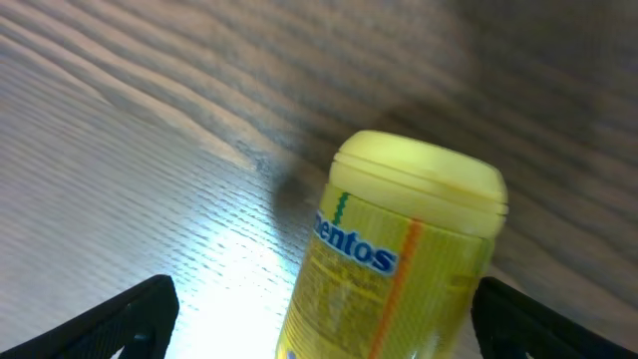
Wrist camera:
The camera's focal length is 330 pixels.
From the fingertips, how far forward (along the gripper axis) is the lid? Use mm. ~8mm
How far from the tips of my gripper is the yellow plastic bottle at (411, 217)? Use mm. ~36mm
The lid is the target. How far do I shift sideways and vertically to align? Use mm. Right: 23mm, then up: 35mm
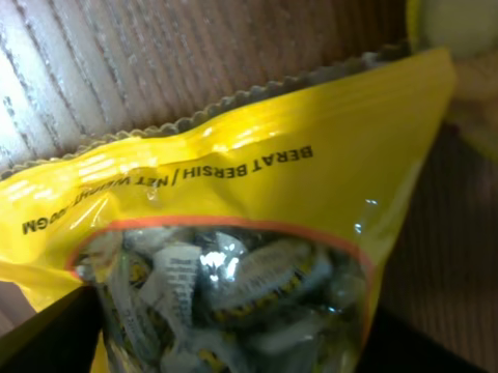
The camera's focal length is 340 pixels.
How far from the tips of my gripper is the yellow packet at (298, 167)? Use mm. ~51mm
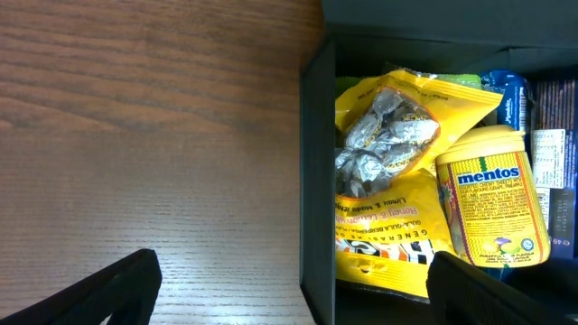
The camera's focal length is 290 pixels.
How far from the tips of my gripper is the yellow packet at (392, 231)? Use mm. ~106mm
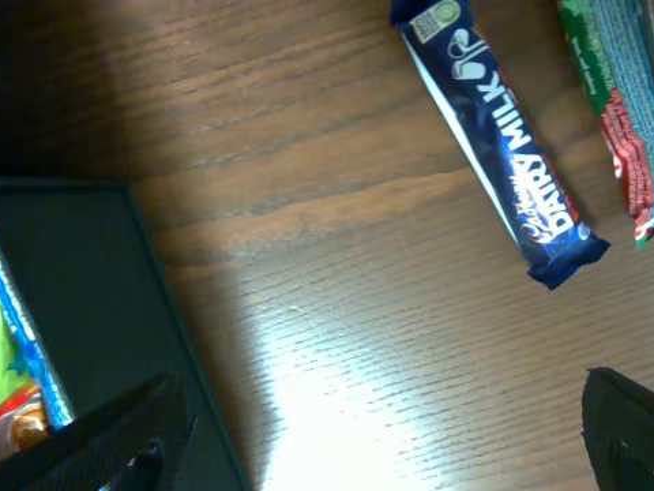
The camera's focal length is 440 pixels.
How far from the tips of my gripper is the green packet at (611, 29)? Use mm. ~174mm
